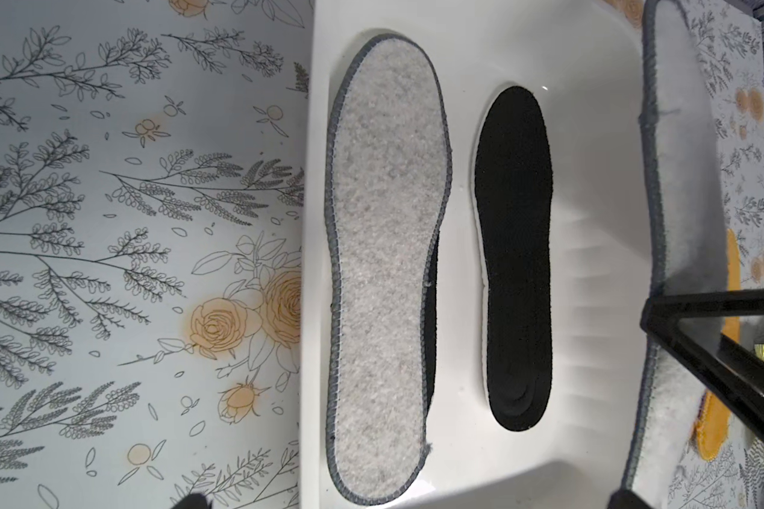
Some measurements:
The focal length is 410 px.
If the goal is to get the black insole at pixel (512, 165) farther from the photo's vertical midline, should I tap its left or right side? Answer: left
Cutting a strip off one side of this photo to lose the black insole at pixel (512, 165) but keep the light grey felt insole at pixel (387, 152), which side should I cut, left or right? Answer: right
